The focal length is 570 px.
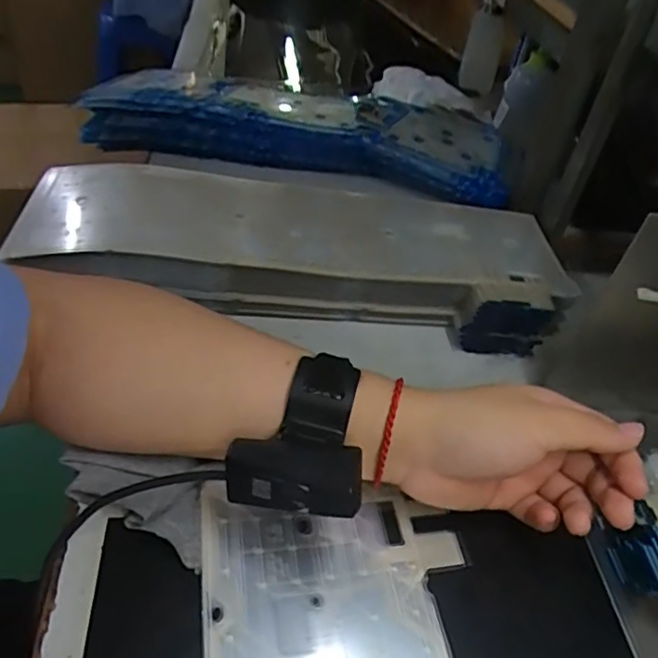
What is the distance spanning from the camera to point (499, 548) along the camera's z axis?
1.993ft

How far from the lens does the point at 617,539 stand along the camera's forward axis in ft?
1.16

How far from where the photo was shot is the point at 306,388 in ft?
1.04

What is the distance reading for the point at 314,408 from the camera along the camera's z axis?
1.032 feet

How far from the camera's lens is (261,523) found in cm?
33.3

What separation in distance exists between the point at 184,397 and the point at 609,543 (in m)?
0.28

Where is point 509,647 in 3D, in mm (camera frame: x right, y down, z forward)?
(186, 328, 588)

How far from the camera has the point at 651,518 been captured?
329mm

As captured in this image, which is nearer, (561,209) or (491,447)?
(491,447)

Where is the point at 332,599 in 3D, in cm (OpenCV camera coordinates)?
(0.2, 14.7, 30.9)

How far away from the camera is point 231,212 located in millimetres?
465

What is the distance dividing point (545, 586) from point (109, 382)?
1.639 ft

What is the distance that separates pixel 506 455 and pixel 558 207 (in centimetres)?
30.7

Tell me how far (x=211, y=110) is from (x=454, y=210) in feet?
0.88

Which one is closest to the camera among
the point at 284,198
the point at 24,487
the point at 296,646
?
the point at 296,646

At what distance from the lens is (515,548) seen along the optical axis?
0.60 meters

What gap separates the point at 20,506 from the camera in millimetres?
1028

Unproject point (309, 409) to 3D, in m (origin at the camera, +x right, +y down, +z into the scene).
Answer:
(-0.011, 0.044, 0.315)

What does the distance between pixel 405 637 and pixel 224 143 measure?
1.611 feet

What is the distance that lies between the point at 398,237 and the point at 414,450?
233mm

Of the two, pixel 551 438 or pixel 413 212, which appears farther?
pixel 413 212

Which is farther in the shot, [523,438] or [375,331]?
[375,331]

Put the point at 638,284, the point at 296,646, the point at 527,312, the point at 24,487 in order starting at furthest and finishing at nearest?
the point at 24,487 → the point at 527,312 → the point at 638,284 → the point at 296,646
